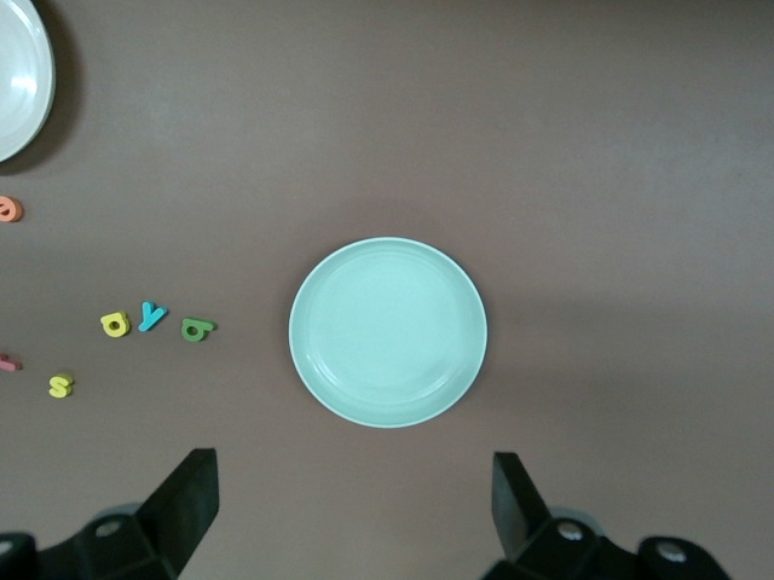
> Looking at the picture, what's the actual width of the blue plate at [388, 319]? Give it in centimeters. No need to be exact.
Around 20 centimeters.
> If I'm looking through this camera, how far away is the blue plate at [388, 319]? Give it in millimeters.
Around 489 millimeters.
